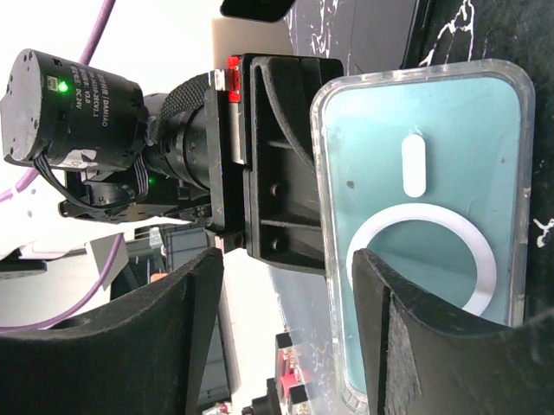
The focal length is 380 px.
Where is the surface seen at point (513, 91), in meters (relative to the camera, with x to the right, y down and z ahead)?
(0.071, -0.035, 0.107)

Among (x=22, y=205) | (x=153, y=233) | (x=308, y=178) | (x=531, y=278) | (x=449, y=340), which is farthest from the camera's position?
(x=153, y=233)

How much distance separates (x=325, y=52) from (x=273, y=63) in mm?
164

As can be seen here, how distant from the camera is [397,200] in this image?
128 mm

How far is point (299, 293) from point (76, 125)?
0.446 meters

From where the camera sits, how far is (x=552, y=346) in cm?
3.4

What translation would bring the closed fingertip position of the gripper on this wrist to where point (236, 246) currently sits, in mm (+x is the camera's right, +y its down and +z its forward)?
(-24, 1, 47)

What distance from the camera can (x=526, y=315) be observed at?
13.5 centimetres

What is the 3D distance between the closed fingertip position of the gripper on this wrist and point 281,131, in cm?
6.2

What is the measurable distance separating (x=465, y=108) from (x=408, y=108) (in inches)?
0.68

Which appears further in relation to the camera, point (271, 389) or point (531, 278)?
point (271, 389)

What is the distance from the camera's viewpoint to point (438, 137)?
0.117 metres

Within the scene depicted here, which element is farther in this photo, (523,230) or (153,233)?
(153,233)

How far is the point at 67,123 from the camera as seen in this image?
0.189m

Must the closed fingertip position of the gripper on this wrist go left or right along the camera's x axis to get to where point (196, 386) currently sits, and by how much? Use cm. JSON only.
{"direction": "left", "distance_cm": 2.8}

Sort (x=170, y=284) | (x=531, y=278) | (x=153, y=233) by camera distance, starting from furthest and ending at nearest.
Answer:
(x=153, y=233)
(x=531, y=278)
(x=170, y=284)

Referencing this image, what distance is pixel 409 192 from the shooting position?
0.125 metres

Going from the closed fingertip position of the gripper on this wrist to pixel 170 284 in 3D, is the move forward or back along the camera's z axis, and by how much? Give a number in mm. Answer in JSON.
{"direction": "back", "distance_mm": 45}

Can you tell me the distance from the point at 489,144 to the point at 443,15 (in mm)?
79

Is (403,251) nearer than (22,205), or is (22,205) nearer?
(403,251)

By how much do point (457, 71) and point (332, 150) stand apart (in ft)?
0.159

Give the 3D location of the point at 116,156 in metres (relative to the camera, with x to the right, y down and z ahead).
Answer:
(-0.089, -0.028, 0.217)

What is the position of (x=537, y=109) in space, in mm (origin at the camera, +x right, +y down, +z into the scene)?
(87, -33, 118)

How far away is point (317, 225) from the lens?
6.86 inches

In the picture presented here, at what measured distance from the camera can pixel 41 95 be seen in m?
0.179

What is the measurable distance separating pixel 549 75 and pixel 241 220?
0.471 feet

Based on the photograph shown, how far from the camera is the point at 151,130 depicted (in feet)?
0.736
